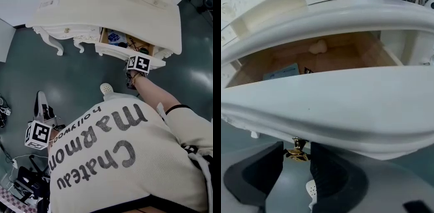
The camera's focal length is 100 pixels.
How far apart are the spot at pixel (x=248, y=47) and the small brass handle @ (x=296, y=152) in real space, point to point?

18.2 centimeters

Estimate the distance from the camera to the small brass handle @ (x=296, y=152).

10.3 centimeters

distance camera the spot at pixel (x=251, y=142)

74.9 centimeters

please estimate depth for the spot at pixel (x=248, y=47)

11.2 centimeters

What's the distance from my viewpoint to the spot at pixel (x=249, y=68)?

18.7 centimeters

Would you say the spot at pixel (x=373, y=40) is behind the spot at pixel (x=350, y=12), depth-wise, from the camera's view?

yes

